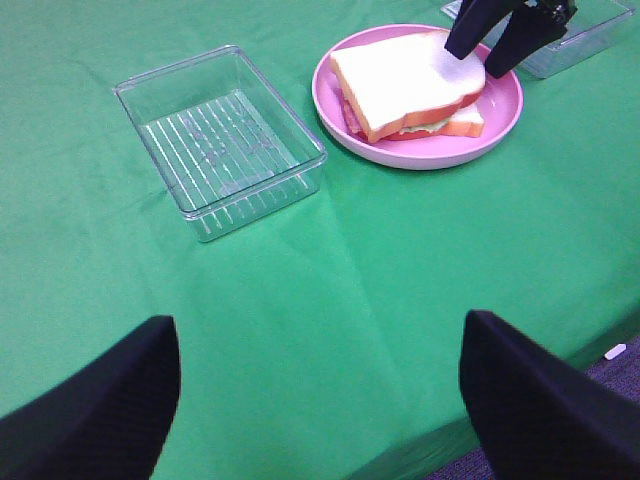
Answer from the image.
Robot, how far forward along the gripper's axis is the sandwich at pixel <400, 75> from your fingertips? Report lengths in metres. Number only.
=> 0.401
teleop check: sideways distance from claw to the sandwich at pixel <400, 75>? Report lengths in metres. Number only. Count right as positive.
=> +0.086
